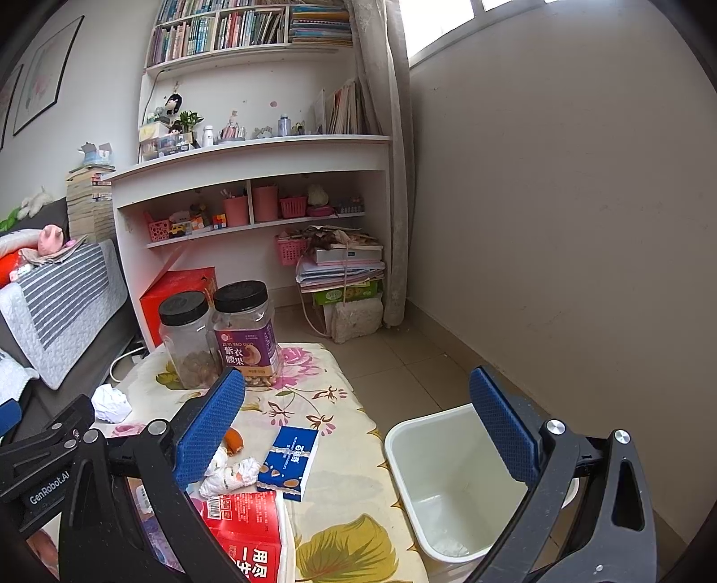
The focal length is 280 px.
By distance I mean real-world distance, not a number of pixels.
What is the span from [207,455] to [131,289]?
1015 millimetres

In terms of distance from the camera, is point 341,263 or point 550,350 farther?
point 341,263

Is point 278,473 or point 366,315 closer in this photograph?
point 278,473

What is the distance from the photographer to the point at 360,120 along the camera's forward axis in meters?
0.96

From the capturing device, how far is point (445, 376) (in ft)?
2.70

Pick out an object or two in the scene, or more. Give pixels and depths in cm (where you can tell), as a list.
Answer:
- wall (559, 224): 45.9 cm
- white bin (429, 470): 40.1 cm
- red packet (246, 528)
- blue box (291, 462): 28.1 cm

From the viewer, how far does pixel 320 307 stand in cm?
104.4

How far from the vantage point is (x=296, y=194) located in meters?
1.15

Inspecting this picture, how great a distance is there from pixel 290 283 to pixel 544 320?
112.3cm

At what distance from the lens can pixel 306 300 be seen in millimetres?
1126

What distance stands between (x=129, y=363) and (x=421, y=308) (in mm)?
1256

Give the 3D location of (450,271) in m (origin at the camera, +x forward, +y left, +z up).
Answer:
(0.875, -0.299, 0.071)

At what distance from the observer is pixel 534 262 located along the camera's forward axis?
1.791 feet

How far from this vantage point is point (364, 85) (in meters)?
0.85

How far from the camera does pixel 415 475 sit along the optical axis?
394mm

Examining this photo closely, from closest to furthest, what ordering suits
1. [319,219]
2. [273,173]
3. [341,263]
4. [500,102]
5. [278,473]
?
[278,473]
[500,102]
[273,173]
[341,263]
[319,219]

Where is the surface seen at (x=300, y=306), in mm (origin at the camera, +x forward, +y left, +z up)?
(1336, 286, -66)

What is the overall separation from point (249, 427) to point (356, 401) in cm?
17.7
